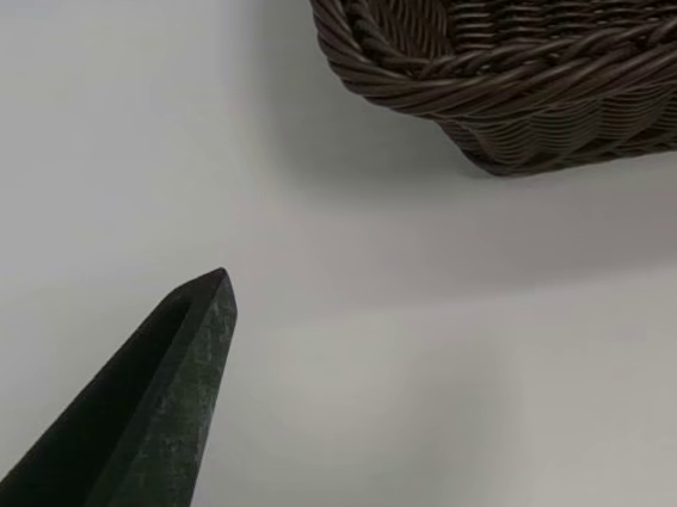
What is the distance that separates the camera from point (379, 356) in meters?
0.283

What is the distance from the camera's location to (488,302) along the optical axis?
281mm

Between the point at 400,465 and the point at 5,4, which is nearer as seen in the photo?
the point at 400,465

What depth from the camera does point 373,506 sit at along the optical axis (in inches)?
10.13

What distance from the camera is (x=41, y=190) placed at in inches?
14.41

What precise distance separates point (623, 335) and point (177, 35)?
0.255 m

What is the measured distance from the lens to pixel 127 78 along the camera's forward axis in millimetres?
385

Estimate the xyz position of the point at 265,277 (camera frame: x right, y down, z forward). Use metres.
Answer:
(-0.028, 0.010, 0.312)

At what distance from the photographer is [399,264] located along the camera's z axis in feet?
0.980

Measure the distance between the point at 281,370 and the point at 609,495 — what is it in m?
0.127

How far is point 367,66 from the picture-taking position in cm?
21.6

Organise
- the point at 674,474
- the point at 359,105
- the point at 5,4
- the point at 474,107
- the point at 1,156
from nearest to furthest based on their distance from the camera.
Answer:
the point at 474,107
the point at 674,474
the point at 359,105
the point at 1,156
the point at 5,4

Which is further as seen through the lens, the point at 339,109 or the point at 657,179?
the point at 339,109

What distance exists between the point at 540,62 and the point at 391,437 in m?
0.137

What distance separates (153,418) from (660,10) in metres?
0.286

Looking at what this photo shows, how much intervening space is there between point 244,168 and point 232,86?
0.153ft

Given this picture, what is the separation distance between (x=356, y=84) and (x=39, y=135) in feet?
0.711

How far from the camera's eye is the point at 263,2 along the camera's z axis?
1.266 feet

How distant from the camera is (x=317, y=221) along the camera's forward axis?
319 mm

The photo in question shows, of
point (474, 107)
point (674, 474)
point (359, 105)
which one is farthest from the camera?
point (359, 105)

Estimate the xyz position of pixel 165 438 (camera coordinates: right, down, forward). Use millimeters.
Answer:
(-21, 22, 95)

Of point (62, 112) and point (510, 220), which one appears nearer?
point (510, 220)

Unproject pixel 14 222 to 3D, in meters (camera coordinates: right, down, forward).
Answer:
(-0.139, -0.012, 0.361)
